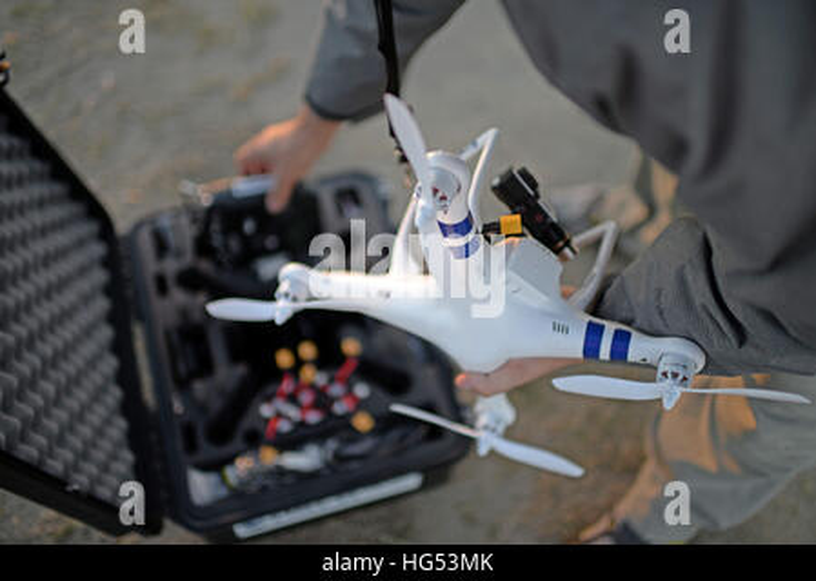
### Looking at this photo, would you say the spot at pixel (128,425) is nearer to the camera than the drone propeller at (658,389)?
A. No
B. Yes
A.

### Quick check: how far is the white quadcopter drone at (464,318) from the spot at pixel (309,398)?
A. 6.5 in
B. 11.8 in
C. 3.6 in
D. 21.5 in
B.

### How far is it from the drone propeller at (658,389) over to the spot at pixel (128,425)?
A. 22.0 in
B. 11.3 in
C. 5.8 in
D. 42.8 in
A.

